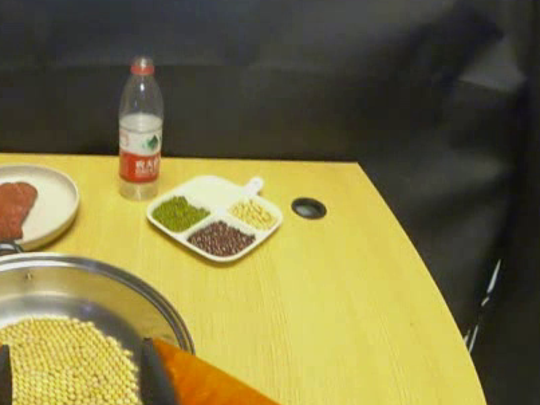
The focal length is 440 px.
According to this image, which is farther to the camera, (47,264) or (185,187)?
(185,187)

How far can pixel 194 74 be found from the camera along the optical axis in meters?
0.658

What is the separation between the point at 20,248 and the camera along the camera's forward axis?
44.6 centimetres

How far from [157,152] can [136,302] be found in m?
0.285

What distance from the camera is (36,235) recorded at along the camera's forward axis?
50.7 centimetres

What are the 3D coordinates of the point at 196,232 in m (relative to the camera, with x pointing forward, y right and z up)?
(0.564, -0.097, -0.045)

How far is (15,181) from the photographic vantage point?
58.3cm

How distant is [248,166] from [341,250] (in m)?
0.252

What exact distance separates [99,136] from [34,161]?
0.430ft

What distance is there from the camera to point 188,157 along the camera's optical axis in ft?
2.447

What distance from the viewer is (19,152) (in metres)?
0.665

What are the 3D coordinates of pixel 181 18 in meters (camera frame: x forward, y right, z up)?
(0.600, -0.115, 0.319)

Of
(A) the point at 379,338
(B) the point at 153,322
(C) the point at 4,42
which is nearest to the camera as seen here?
(B) the point at 153,322

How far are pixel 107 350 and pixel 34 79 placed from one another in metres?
0.510

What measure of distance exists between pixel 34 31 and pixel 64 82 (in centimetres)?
11.1

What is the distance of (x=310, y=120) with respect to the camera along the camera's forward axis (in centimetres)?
74.7

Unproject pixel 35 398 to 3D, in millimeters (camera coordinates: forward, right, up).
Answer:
(308, -185, -208)

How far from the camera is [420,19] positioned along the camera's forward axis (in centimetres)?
67.6

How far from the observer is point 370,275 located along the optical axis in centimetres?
56.5

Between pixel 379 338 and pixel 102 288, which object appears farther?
pixel 379 338

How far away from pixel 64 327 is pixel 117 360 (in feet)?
0.222

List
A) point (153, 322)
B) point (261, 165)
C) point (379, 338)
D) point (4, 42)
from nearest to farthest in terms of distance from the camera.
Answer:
point (153, 322)
point (379, 338)
point (4, 42)
point (261, 165)
